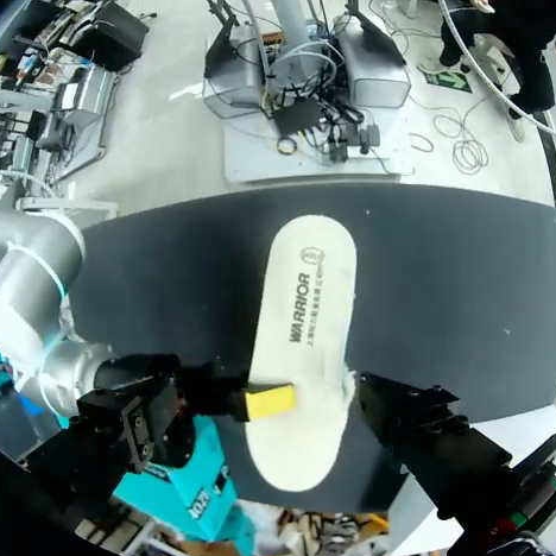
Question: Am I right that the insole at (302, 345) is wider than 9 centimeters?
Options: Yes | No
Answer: No

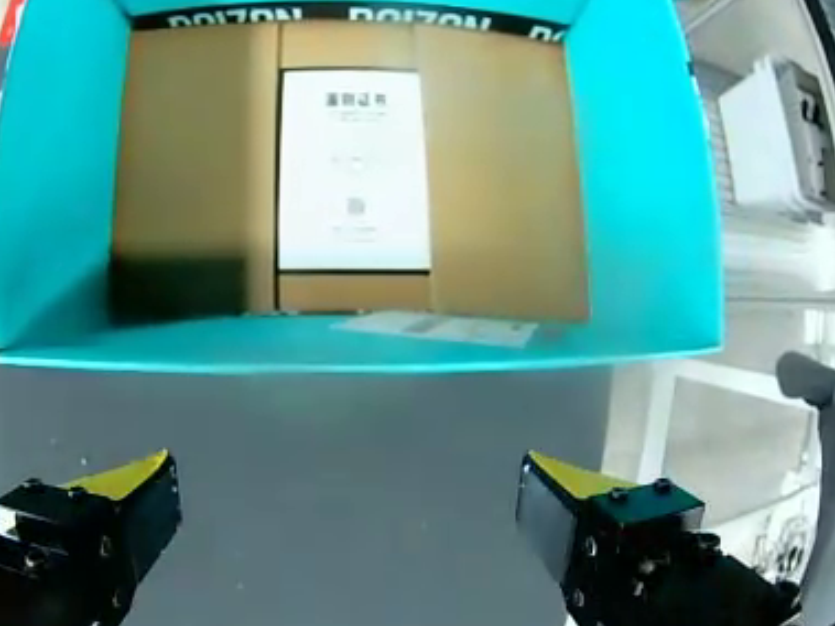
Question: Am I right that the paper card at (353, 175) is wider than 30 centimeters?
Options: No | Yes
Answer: No

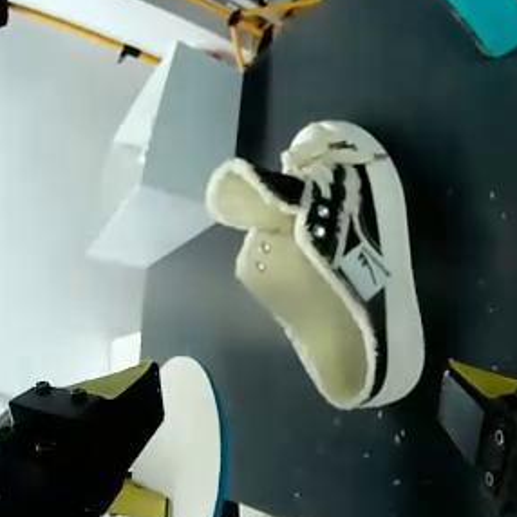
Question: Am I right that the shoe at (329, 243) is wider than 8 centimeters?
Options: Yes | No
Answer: Yes

